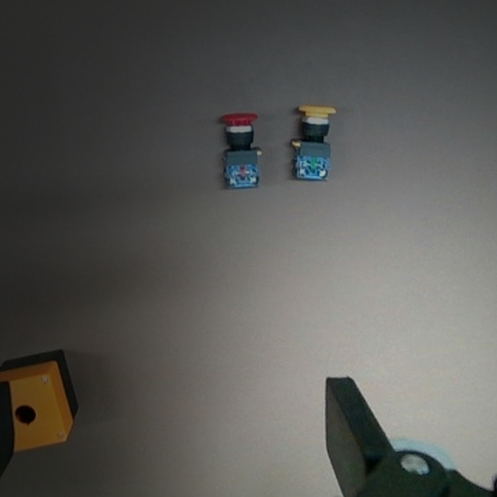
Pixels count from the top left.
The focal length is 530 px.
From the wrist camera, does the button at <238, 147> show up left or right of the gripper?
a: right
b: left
a: right
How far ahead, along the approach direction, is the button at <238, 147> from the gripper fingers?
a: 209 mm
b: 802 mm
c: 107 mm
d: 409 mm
d: 409 mm
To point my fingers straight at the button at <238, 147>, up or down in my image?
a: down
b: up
b: up
